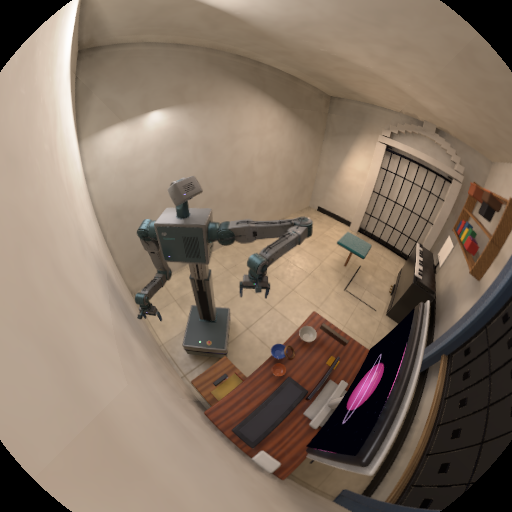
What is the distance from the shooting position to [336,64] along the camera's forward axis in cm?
127.2

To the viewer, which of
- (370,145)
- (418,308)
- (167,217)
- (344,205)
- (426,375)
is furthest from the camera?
(344,205)

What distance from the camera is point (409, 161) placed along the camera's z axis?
2525 mm

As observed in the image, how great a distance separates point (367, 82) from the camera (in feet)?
4.924

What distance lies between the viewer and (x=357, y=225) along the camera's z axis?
13.091 feet

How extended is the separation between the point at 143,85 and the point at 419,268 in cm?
386.8

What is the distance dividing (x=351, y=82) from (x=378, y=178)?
2.175 metres

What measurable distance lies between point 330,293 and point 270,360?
71.39 inches

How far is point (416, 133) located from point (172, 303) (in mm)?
5083

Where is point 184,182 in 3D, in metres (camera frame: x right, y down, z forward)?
(-0.336, -0.345, 0.805)

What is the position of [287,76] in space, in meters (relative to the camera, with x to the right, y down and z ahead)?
(0.507, -2.887, 2.057)

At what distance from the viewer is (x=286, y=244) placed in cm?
82.3

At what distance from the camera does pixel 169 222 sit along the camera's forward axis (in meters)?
0.893

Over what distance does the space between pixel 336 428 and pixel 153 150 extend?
250.2 cm

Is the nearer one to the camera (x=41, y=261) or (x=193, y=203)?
(x=41, y=261)

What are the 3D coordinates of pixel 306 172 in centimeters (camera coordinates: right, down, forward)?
(115.7, -191.3, 396.5)

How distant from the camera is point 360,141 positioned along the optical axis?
316.5 cm

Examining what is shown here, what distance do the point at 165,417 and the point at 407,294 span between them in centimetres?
280.0

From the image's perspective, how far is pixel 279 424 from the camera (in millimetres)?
785

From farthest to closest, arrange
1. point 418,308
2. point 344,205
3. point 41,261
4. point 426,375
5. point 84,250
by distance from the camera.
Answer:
point 344,205
point 426,375
point 418,308
point 84,250
point 41,261

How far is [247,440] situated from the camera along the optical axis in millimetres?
687

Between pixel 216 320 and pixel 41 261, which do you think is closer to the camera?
pixel 41 261

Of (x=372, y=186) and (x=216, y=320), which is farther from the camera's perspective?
(x=372, y=186)
